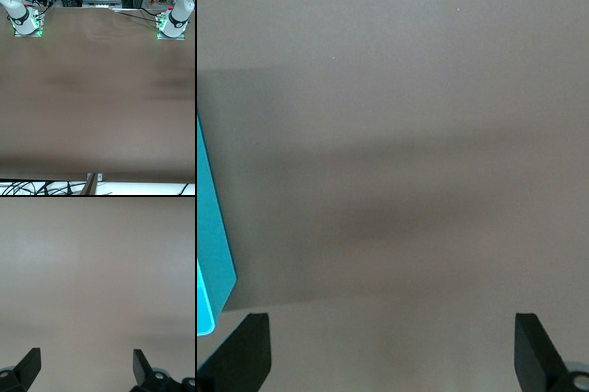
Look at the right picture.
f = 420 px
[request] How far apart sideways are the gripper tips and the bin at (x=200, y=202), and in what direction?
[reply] 0.257 meters to the left
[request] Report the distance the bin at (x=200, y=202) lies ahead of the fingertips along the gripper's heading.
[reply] 0.338 meters
